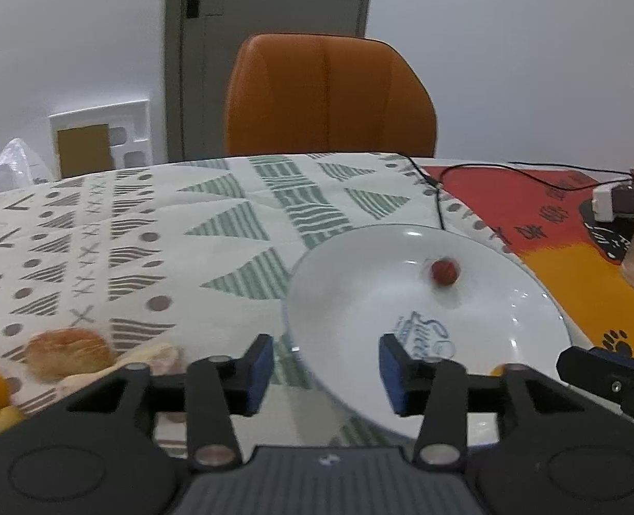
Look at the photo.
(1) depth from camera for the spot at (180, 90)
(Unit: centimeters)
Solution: around 143.8 cm
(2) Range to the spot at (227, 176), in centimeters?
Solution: around 45.0 cm
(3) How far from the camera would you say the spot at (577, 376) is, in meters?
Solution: around 0.146 m
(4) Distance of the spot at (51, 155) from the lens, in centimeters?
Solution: around 135.8 cm
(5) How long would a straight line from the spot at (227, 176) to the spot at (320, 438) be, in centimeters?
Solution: around 33.8 cm
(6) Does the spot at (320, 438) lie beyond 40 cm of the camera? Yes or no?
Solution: no
